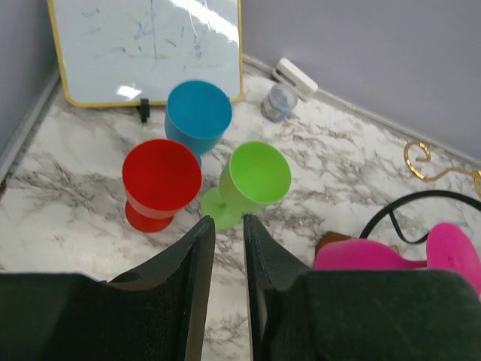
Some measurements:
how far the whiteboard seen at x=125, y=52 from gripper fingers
423 mm
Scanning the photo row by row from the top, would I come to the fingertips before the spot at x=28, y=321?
yes
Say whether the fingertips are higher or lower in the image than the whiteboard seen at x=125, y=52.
lower
